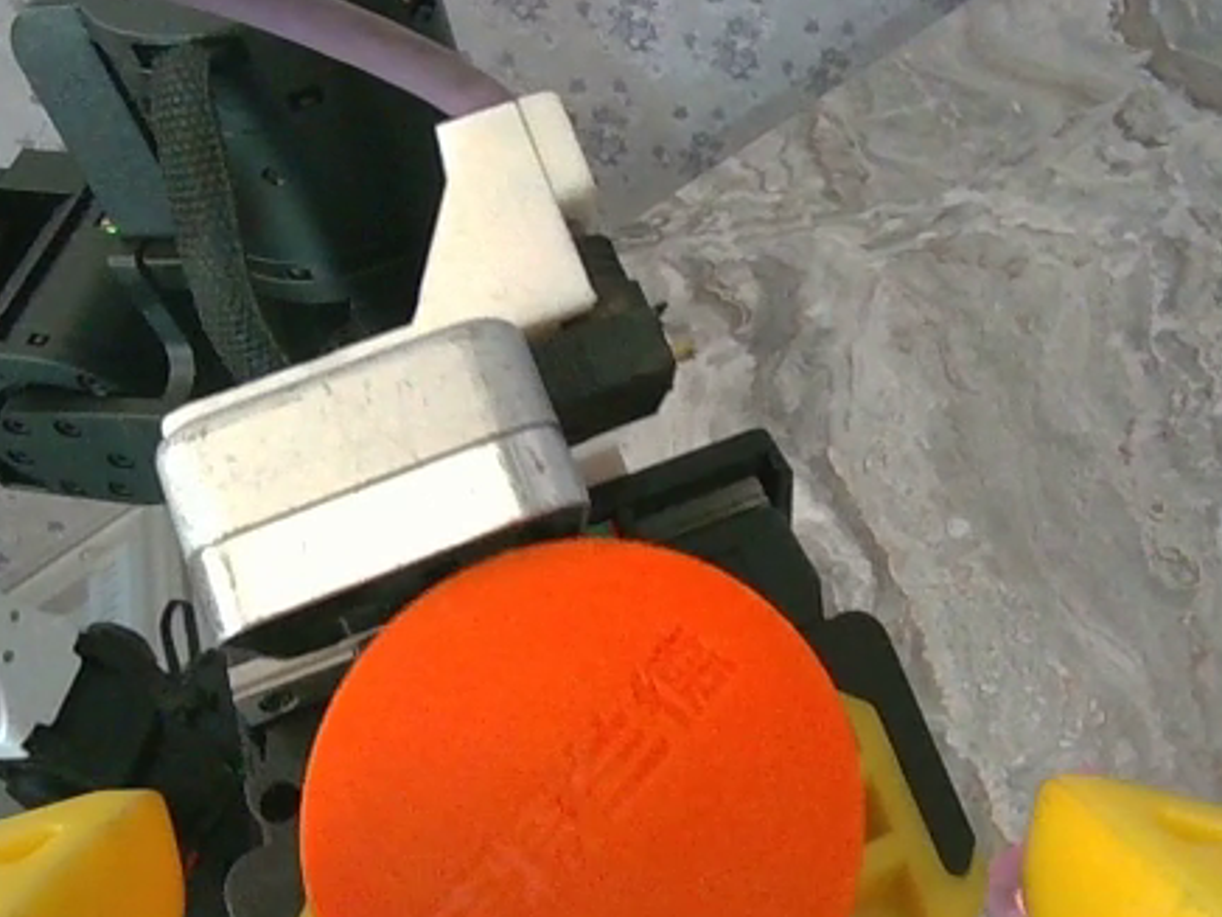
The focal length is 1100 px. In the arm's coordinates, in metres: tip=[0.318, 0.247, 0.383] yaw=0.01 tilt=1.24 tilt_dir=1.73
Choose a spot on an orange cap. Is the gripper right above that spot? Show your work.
Orange cap: pixel (581, 814)
Where the gripper would land: (602, 836)
Gap right in the image ~ 0.000 m
Gap up in the image ~ 0.000 m
Image right, in the arm's axes = (cos(yaw), sin(yaw)) = (cos(0.01), sin(0.01)) = (1.000, 0.010)
Image up, in the arm's axes = (-sin(yaw), cos(yaw)) = (-0.010, 1.000)
Move = gap right * image right + gap up * image up = 0.000 * (1.000, 0.010) + 0.000 * (-0.010, 1.000) = (0.000, 0.000) m
Goal = tip + move = (0.318, 0.247) + (0.000, 0.000) = (0.318, 0.247) m
Distance to move = sqrt(0.000**2 + 0.000**2) = 0.000 m
Lined up (within 0.02 m)? 0.000 < 0.02, so yes
